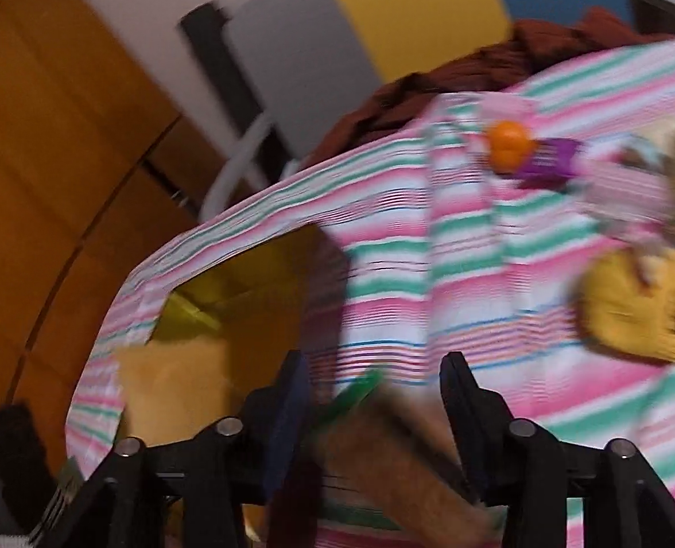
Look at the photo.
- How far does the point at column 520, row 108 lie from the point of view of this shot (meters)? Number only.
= 0.286
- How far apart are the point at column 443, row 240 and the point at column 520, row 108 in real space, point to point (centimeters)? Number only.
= 16.5
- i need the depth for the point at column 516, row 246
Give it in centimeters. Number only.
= 23.2
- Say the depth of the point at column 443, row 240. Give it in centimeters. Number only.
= 27.7
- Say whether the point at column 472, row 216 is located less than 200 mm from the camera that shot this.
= No.
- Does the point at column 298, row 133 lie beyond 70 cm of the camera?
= Yes.
